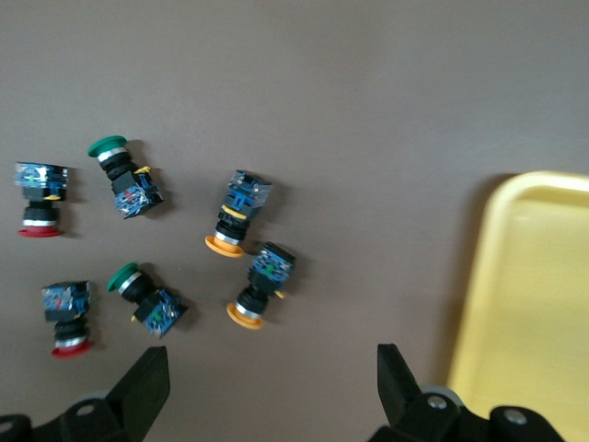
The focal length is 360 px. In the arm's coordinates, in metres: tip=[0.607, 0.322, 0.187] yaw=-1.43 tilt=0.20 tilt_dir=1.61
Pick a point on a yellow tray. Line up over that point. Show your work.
Yellow tray: pixel (522, 345)
Spot straight below the gripper: (322, 264)
Error right in the image ≈ 0.185 m
Error up in the image ≈ -0.072 m
Image right, in the arm's axes = (cos(yaw), sin(yaw)) = (cos(-1.43), sin(-1.43)) = (0.140, -0.990)
Image up, in the arm's axes = (-sin(yaw), cos(yaw)) = (0.990, 0.140)
Move = error right × image right + error up × image up = 0.185 × (0.140, -0.990) + (-0.072) × (0.990, 0.140) = (-0.045, -0.193) m
Goal = tip + move = (0.607, 0.322) + (-0.045, -0.193) = (0.562, 0.129) m
Distance to move = √((-0.045)² + (-0.193)²) = 0.198 m
Lined up before moving (within 0.02 m)? 0.198 ≥ 0.02, so no
